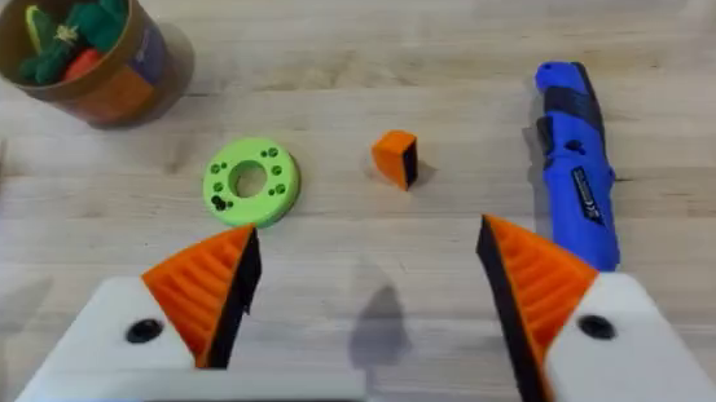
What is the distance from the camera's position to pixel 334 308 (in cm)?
42.0

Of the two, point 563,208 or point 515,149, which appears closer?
point 563,208

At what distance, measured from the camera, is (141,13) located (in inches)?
17.28

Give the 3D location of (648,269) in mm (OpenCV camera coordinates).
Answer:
(242, 57, 394)

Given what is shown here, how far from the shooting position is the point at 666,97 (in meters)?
0.434

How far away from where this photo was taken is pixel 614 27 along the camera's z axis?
462mm

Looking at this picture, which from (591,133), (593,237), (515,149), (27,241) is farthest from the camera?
(27,241)

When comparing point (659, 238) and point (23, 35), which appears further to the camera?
point (23, 35)

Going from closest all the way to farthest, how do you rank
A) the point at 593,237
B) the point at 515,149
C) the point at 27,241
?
the point at 593,237, the point at 515,149, the point at 27,241

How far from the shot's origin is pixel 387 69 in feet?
1.586

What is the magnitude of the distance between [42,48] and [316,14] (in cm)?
27.4

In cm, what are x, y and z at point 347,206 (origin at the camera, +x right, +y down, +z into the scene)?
(-1.0, 0.5, 44.6)

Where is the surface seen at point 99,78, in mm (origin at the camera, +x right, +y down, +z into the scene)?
(-230, -110, 421)

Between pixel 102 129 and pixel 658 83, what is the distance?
22.10 inches

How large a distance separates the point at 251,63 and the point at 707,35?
453 mm

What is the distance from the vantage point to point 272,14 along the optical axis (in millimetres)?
524

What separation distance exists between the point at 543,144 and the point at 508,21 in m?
0.149

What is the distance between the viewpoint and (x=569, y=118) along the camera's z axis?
402 millimetres

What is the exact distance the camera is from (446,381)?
15.35 inches

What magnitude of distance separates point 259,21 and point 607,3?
1.199 ft

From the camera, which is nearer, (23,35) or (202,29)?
(23,35)

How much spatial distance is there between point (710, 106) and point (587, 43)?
0.403 ft

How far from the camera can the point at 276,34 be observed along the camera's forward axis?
516 millimetres
